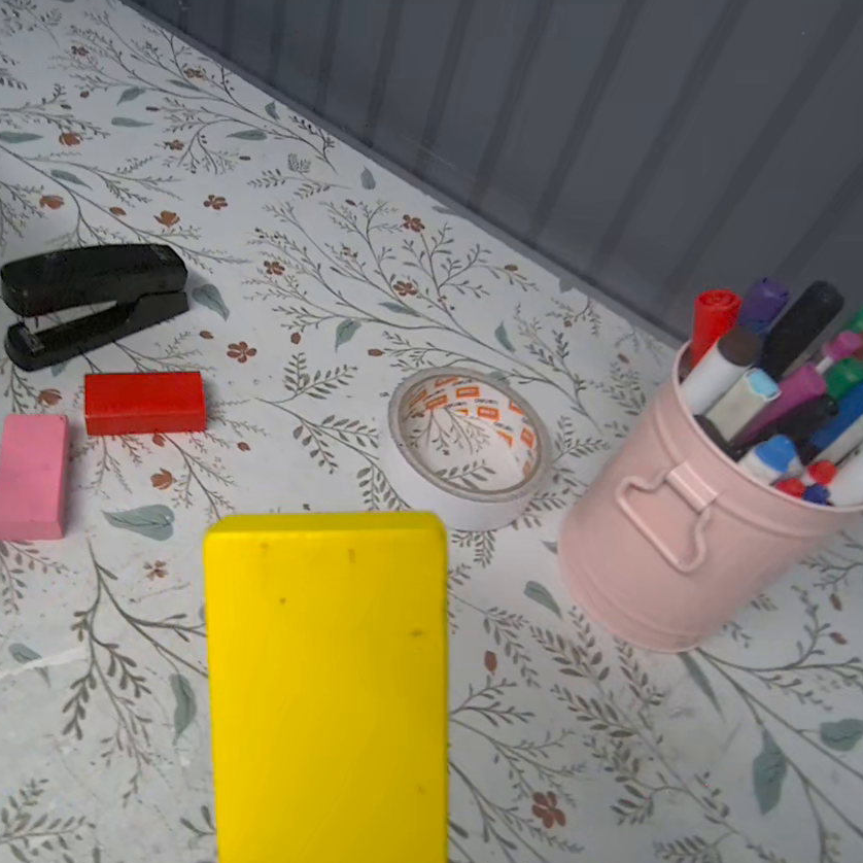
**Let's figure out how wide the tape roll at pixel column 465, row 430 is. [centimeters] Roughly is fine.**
Just about 9 centimeters.

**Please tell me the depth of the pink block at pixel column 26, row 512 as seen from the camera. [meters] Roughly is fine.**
The pink block at pixel column 26, row 512 sits about 0.31 meters away.

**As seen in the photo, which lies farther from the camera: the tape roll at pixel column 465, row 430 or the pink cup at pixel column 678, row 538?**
The tape roll is the farther one.

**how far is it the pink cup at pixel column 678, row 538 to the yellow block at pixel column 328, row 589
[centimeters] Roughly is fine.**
Estimated: 25 centimeters.

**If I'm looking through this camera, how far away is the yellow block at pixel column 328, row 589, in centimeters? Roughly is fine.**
8 centimeters from the camera.

